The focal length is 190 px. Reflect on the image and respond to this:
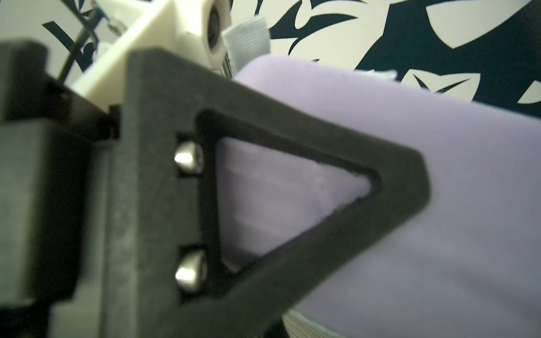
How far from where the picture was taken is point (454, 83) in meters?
0.356

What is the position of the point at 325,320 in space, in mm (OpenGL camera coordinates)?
(23, -50, -67)

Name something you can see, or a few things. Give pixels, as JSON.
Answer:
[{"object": "folded lilac fabric", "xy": [277, 199]}]

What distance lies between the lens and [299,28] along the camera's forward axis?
0.458 m

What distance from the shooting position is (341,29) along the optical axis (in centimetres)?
41.0

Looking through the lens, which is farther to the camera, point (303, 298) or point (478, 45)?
point (478, 45)

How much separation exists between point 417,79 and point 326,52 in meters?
0.200

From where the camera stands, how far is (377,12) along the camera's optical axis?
36.0 cm

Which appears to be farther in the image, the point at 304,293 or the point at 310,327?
the point at 310,327

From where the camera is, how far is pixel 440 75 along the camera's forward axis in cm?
36.0

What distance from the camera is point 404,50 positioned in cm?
37.1

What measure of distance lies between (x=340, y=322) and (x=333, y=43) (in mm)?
513

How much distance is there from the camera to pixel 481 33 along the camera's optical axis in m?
0.303

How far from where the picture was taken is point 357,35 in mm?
401

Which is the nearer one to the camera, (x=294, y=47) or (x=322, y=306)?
(x=322, y=306)

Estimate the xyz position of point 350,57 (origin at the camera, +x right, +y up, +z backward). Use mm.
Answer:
(205, 241, -432)

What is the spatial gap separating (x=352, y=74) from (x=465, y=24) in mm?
425

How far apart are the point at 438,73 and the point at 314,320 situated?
487 mm
